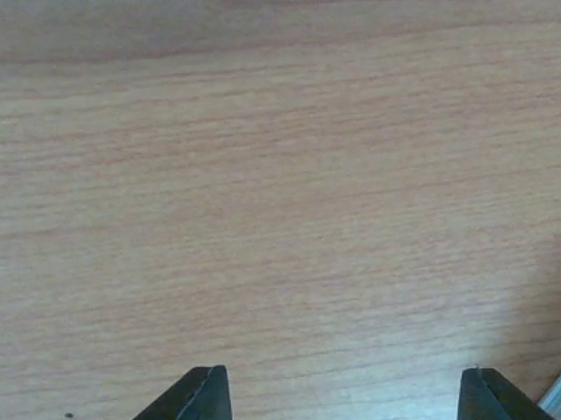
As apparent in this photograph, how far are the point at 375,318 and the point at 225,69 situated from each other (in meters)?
0.092

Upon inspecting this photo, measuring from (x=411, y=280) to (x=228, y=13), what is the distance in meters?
0.101

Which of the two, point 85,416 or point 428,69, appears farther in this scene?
point 85,416

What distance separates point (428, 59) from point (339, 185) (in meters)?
0.048

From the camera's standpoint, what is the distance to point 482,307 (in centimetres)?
17.7

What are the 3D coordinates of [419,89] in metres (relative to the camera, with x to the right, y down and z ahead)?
(0.043, -0.037, 0.170)

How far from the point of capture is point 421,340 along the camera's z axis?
0.180 metres

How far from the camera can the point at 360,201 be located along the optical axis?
6.93 inches

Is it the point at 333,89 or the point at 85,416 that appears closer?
the point at 333,89

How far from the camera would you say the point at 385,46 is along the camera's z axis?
16.9 cm

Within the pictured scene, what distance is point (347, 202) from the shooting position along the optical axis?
0.177 metres

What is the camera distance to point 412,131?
172mm

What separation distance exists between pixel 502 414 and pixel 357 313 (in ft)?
0.366

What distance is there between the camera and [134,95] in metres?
0.178

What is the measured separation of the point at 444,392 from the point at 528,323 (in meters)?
0.036

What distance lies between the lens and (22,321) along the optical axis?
0.192 metres

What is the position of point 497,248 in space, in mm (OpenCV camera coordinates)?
(70, 12, 174)

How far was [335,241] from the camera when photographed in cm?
17.9

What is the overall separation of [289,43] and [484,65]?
0.199 feet

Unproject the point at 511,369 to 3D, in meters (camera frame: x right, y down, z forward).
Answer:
(0.076, 0.053, 0.179)
